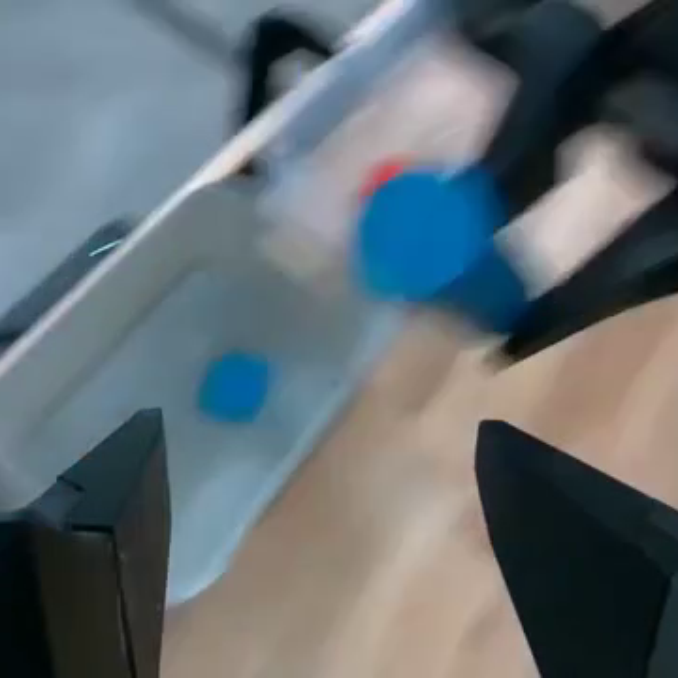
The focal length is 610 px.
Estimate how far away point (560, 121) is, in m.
0.194
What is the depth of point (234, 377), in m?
0.353
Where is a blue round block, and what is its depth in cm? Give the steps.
Position in the image: (234, 385)
Endpoints: (226, 420), (243, 352)
Apparent span = √((243 − 226)² + (420 − 352)²) = 70 px
Real span ≈ 4.0 cm
Depth = focal length × real span ÷ apparent span = 610 × 4.0 ÷ 70 = 34.9 cm
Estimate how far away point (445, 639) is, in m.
0.350
